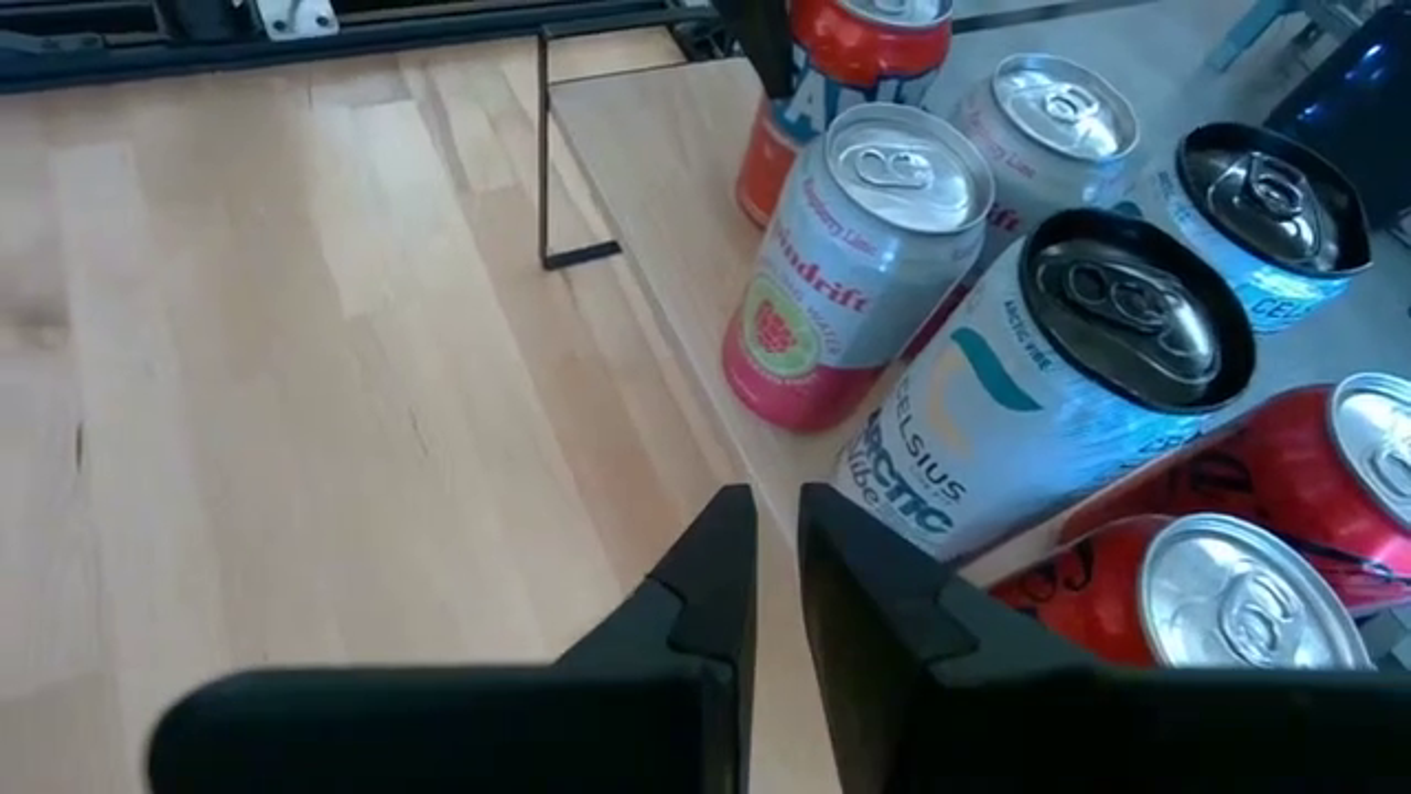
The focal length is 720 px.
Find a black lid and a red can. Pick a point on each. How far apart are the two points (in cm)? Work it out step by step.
Black lid: pixel (1134, 307), depth ≈ 15.5 cm
Red can: pixel (1301, 466), depth ≈ 19.3 cm
Gap across the image ≈ 7.9 cm
Depth gap = 19.3 - 15.5 = 3.8 cm
Total distance = √(gap across the image² + depth gap²) = √(7.9² + 3.8²) = 8.8 cm
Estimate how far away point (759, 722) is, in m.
0.384
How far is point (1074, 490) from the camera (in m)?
0.170
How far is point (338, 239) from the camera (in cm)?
48.2
